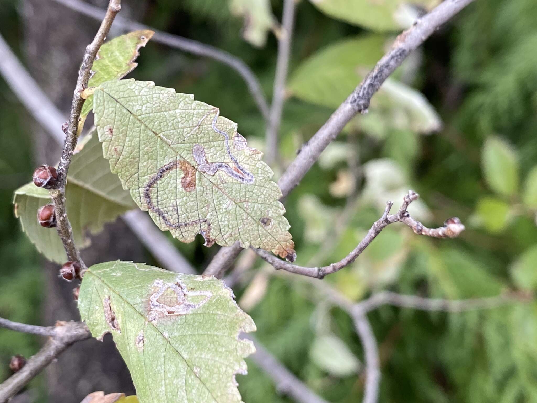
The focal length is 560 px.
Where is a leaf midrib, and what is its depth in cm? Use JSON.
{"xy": [197, 171], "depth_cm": 12.2}
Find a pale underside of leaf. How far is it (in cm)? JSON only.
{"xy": [190, 168], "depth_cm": 12.1}
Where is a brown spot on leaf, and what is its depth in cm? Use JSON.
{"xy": [173, 300], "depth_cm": 12.3}
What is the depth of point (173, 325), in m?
0.123
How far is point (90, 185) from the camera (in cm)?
15.6
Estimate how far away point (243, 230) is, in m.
0.121
